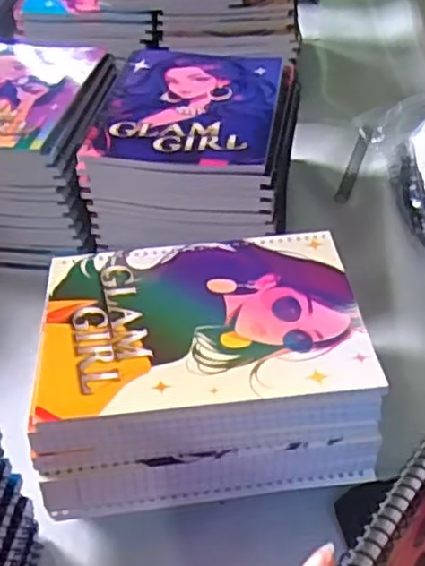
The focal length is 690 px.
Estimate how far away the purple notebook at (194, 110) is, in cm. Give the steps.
Endpoints: (103, 108), (275, 119)
Real span ≈ 15.1 cm
Apparent span = √((275 − 103)² + (119 − 108)²) = 172 px
Distance = focal length × real span ÷ apparent span = 690 × 15.1 ÷ 172 = 60.6 cm
